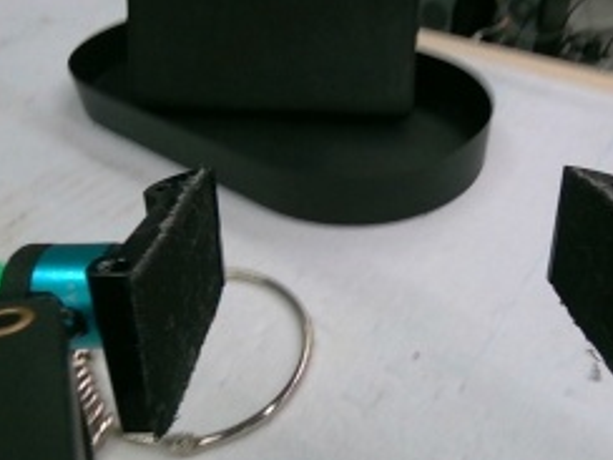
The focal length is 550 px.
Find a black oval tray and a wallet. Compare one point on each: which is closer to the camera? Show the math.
Black oval tray: pixel (330, 182), depth ≈ 25.1 cm
Wallet: pixel (265, 33), depth ≈ 33.5 cm
Compare the depths: 25.1 < 33.5
Answer: black oval tray
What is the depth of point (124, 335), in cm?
7.6
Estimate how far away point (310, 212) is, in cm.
26.5
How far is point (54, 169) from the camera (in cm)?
31.5
